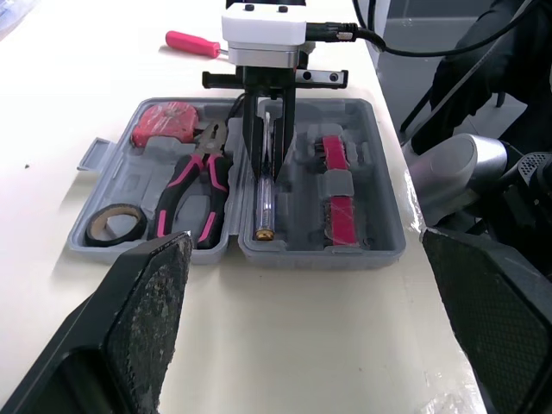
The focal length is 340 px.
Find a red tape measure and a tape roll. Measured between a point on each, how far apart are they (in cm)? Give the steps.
Red tape measure: pixel (166, 122), depth ≈ 32.7 cm
Tape roll: pixel (115, 223), depth ≈ 26.3 cm
Gap across the image ≈ 9.8 cm
Depth gap = 32.7 - 26.3 = 6.4 cm
Distance = √(gap across the image² + depth gap²) = √(9.8² + 6.4²) = 11.7 cm
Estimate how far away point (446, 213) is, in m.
0.452
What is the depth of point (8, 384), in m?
0.207
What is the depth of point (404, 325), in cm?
22.3
